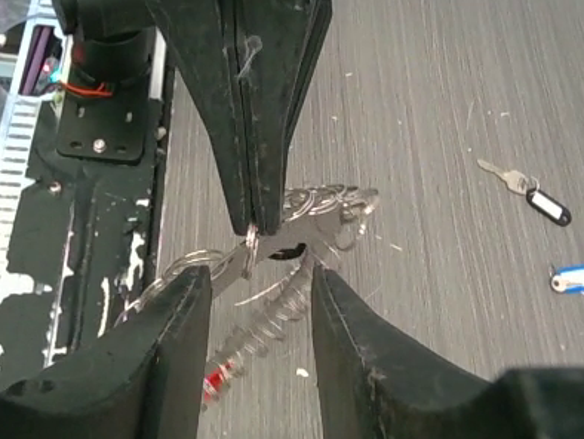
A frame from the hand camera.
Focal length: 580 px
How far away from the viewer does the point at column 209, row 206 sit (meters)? ~0.48 m
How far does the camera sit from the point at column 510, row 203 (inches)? ~22 in
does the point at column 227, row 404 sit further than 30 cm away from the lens Yes
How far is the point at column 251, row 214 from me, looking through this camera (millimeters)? ~172 mm
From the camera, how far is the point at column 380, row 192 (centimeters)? ~53 cm
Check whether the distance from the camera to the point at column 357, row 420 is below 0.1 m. Yes
